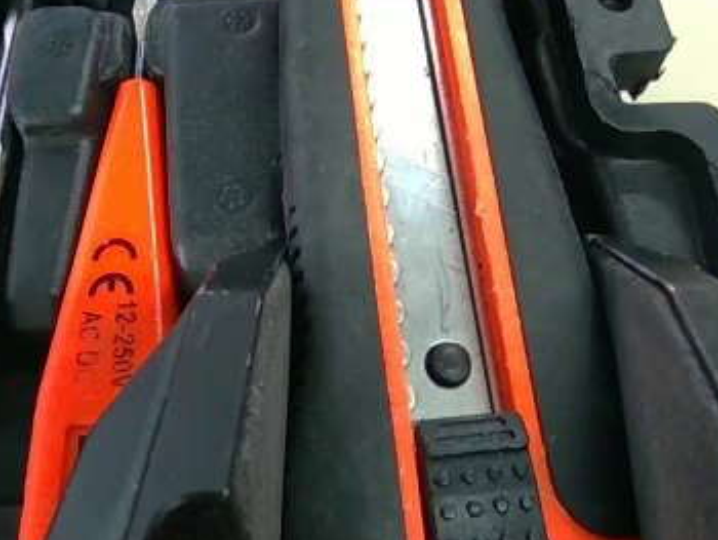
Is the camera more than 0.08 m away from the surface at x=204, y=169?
Yep
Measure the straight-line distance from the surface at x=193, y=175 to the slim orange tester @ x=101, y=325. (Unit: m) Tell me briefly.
Somewhere around 0.023 m.
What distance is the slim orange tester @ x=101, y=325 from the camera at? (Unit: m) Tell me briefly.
Close to 0.102 m.
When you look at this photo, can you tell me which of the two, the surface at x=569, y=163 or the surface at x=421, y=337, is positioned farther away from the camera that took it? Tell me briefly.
the surface at x=569, y=163
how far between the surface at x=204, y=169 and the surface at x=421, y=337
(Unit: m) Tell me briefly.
roughly 0.040 m
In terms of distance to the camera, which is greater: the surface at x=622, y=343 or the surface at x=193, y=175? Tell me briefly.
the surface at x=193, y=175
